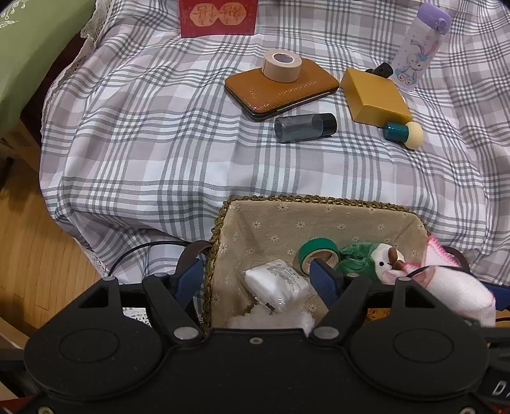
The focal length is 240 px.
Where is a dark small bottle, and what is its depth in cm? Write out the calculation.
Location: (304, 127)
Edge pixels: (304, 114), (307, 141)
Apparent size = √((307 - 304)² + (141 - 114)²) = 27 px
Actual size ≈ 3.0 cm
Distance from the camera = focal length × actual size / apparent size = 240 × 3.0 / 27 = 26.7 cm
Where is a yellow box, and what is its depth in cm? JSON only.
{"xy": [376, 95], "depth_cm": 26.6}
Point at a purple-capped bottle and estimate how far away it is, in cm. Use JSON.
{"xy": [420, 47], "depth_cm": 25.9}
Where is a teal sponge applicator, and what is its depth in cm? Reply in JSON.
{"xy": [403, 132], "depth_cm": 26.2}
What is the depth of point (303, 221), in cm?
24.4
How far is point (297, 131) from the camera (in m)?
0.245
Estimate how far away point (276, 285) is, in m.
0.221
